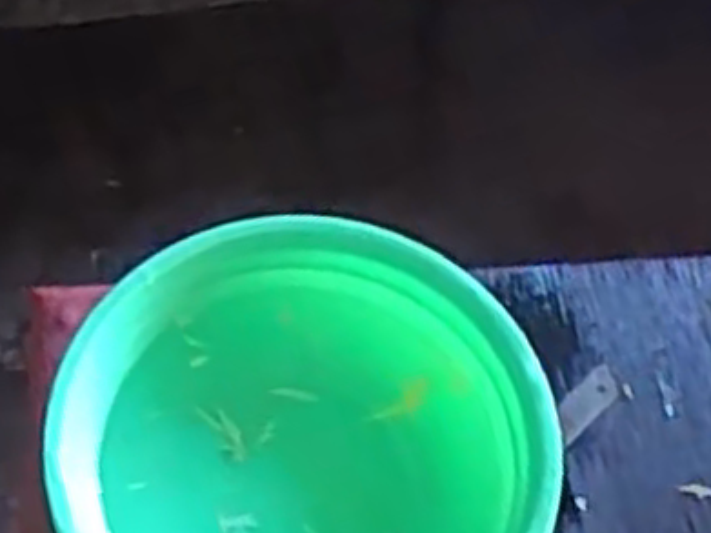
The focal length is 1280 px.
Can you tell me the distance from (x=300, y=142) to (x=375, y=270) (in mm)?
1028

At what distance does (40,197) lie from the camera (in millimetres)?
1665

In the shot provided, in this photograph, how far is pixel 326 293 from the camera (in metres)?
0.658

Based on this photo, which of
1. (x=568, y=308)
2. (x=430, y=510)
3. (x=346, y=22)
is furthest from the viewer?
(x=346, y=22)

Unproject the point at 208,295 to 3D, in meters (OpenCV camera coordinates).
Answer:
(-0.076, 0.015, 0.654)

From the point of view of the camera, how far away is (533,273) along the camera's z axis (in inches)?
29.10

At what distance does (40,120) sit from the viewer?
161.2cm

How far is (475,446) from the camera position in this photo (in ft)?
2.082

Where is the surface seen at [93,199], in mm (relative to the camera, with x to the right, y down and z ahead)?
(-347, -89, 1677)

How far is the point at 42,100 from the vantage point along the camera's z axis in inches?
62.86

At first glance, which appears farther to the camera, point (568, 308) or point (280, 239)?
point (568, 308)

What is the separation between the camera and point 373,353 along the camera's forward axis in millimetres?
654

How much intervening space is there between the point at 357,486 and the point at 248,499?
2.18 inches

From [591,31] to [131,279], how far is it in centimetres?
104.7

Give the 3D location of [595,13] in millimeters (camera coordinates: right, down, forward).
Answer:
(281, -298, 1537)

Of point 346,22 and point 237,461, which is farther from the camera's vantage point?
point 346,22

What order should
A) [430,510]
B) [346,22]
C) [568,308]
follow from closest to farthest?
[430,510] → [568,308] → [346,22]

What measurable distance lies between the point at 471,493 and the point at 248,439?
0.378 ft

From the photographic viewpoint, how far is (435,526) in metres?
0.627

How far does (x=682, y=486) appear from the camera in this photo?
2.250 feet

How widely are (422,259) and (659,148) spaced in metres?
1.069

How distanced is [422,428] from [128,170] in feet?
3.575
